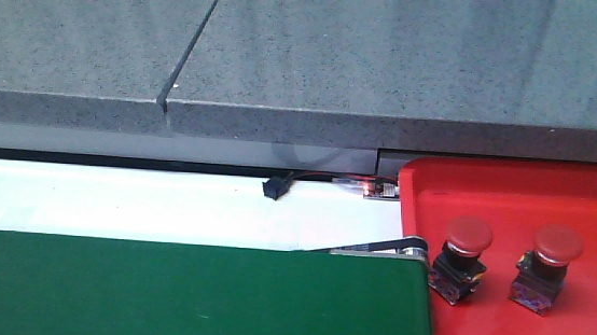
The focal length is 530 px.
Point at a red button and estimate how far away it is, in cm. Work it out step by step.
Location: (557, 242)
Edge pixels: (536, 244), (583, 244)
Size in the image = 583 - 536 = 47 px
True size ≈ 3.6 cm
Distance = focal length · true size / size in the image = 530 · 3.6 / 47 = 40.6 cm
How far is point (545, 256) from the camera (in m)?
0.420
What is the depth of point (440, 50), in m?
0.610
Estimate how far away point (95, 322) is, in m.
0.381
